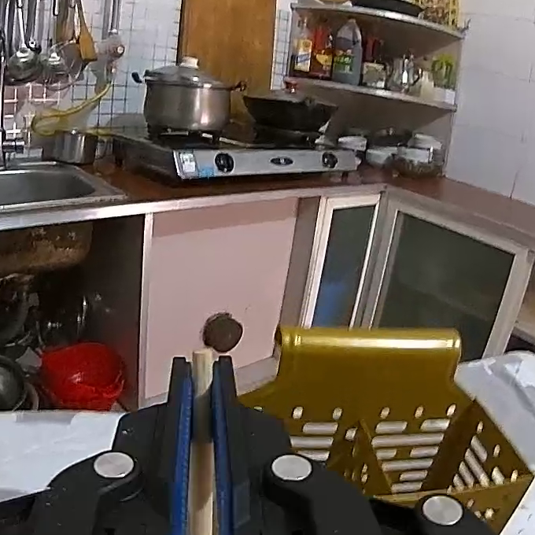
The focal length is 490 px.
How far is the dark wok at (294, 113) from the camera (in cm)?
160.0
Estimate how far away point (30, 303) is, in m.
1.400
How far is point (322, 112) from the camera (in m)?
1.483
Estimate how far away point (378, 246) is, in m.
1.605
